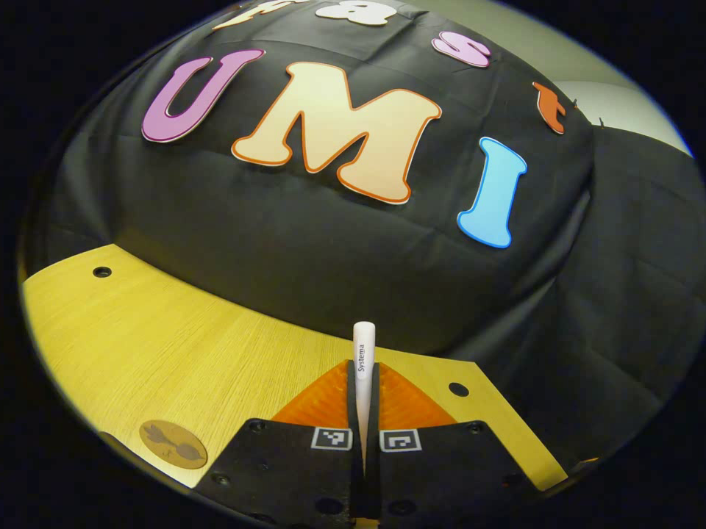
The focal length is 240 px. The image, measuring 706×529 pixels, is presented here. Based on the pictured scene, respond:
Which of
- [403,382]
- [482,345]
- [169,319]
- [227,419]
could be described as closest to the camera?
[403,382]

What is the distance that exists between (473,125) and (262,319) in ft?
2.29

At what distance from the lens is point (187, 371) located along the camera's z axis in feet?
0.83

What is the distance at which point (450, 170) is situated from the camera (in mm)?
432

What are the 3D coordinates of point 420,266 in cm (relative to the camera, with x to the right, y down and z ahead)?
(14.4, 0.4, 49.0)

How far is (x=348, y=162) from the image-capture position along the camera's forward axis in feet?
1.33

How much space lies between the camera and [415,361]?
51.4 centimetres

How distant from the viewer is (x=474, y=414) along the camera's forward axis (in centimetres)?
34.0

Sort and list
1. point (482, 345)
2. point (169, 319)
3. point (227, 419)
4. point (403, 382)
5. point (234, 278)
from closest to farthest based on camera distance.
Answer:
point (403, 382) → point (227, 419) → point (169, 319) → point (234, 278) → point (482, 345)

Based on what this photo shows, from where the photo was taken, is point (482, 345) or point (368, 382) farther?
point (482, 345)

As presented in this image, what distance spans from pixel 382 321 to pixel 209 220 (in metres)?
0.46

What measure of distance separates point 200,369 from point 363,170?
1.582 feet

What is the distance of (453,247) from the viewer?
48.1 cm

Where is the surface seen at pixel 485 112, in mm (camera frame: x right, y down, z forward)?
(312, -427, 390)

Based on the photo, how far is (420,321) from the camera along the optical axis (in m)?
0.54

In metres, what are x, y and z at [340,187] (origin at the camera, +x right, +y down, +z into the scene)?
(-0.024, -0.164, 0.422)

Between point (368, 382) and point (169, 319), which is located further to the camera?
point (169, 319)

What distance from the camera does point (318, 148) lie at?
15.29 inches

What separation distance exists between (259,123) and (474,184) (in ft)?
1.54

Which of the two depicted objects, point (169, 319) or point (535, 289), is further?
point (535, 289)

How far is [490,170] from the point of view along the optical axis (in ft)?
1.41

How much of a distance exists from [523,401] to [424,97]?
97.7 cm

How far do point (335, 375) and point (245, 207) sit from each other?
0.41 meters
